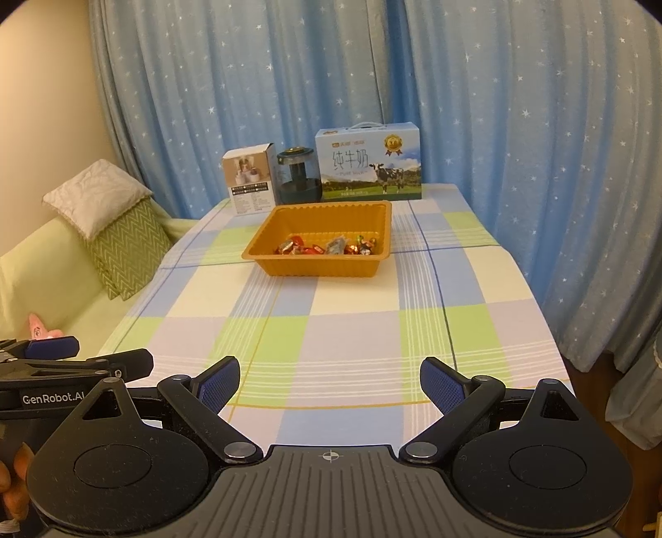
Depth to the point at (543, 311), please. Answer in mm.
1140
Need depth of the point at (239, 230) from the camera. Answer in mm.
803
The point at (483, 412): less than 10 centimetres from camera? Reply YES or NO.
YES
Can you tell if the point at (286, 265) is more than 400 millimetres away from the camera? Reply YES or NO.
YES
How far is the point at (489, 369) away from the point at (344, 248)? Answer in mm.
356
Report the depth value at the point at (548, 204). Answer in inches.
33.0
